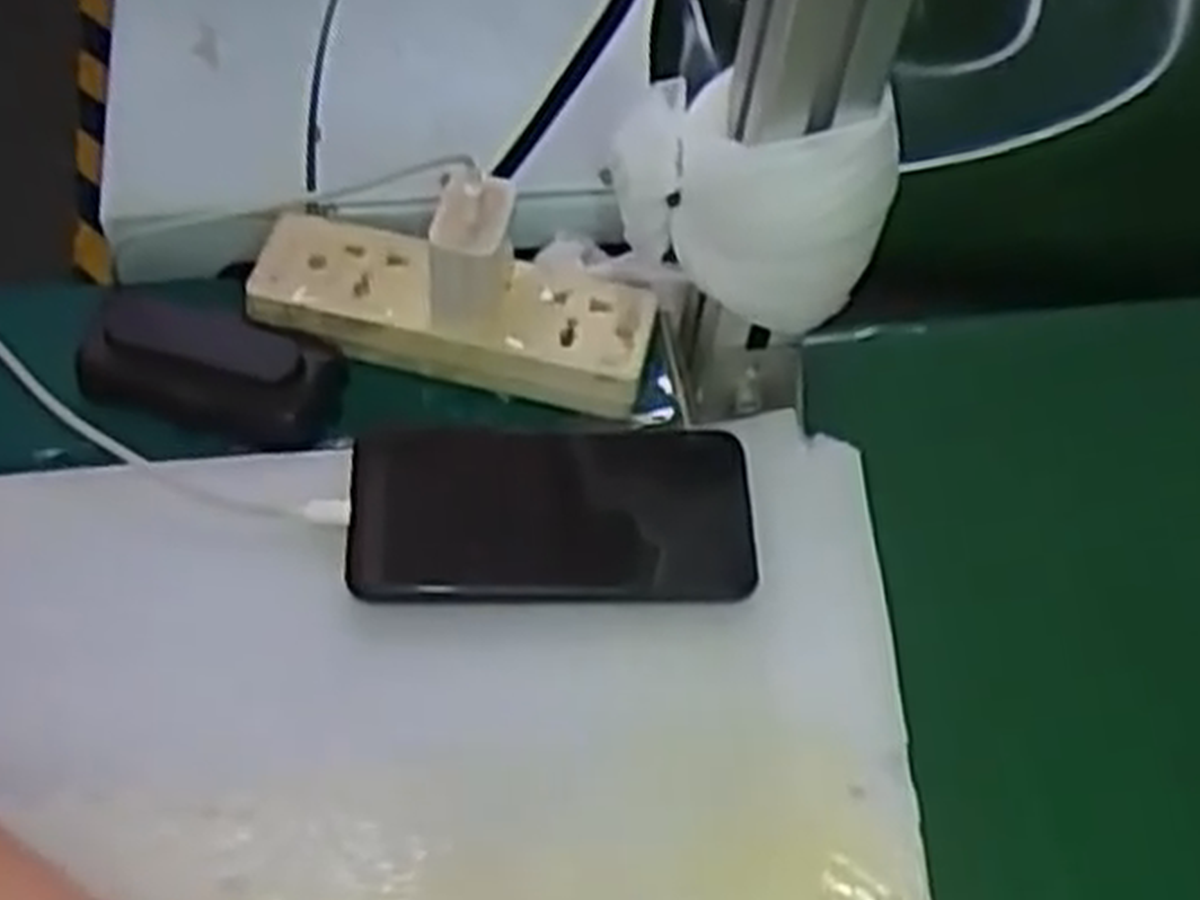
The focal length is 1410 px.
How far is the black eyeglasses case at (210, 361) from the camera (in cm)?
58.3
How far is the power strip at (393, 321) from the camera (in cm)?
60.1
